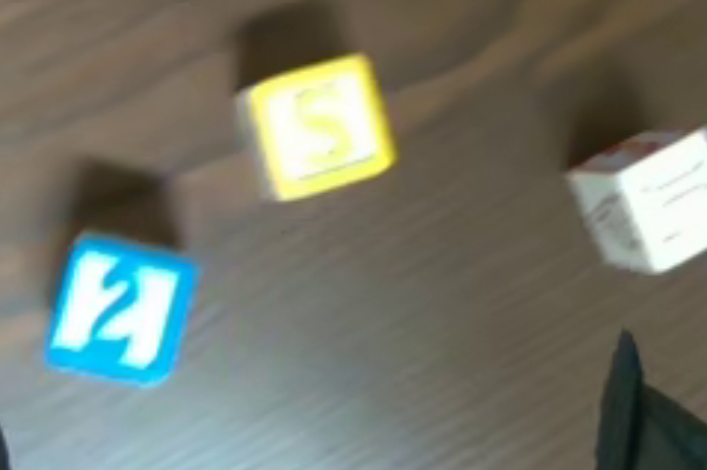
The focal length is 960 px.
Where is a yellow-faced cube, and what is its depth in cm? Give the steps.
Position in the image: (315, 110)
Endpoints: (256, 147), (383, 109)
Apparent size = √((383 − 256)² + (147 − 109)²) = 133 px
Actual size ≈ 3.3 cm
Distance from the camera = focal length × actual size ÷ apparent size = 960 × 3.3 ÷ 133 = 23.8 cm
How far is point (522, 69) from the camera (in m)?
0.281
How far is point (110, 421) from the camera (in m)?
0.259
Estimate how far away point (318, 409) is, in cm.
26.9
